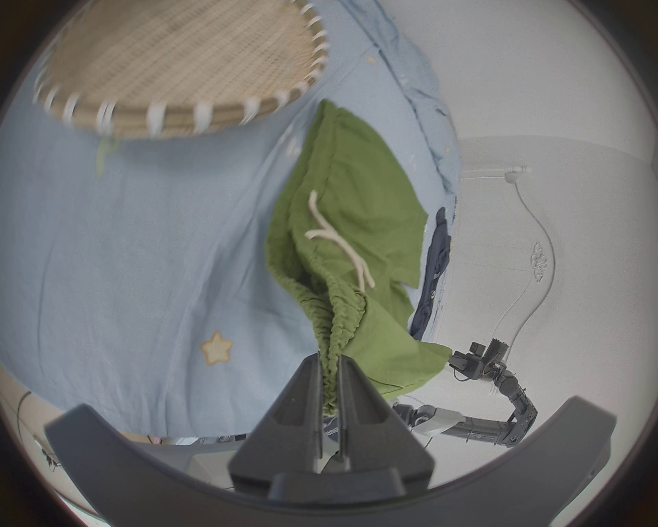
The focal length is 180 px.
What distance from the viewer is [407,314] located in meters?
0.469

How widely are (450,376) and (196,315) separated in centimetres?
111.7

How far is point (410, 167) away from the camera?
0.437 meters

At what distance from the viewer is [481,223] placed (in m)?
0.889

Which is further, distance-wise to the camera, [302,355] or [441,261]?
[441,261]

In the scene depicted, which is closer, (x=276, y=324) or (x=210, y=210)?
(x=210, y=210)

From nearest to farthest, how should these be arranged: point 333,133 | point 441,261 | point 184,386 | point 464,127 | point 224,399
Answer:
point 184,386 → point 224,399 → point 333,133 → point 441,261 → point 464,127

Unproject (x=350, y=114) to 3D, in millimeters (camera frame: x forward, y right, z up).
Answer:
(220, 34, 226)

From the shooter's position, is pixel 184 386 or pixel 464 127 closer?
pixel 184 386

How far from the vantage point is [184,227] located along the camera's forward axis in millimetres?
125

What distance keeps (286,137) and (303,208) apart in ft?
0.290

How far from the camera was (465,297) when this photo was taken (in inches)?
32.86

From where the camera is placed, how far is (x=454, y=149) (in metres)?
0.654

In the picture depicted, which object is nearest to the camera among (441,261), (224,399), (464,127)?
(224,399)

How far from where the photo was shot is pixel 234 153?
142 millimetres

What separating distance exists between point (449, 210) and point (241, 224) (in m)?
1.095

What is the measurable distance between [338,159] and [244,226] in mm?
144

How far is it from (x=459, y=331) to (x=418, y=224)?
74.3 cm

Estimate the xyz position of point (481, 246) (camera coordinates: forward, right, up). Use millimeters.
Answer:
(853, 920, 101)

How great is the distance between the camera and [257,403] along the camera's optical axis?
19.0 centimetres

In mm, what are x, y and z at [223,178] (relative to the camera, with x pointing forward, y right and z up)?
(141, -96, 78)

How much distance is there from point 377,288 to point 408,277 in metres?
0.176

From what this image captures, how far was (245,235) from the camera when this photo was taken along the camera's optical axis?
6.53 inches
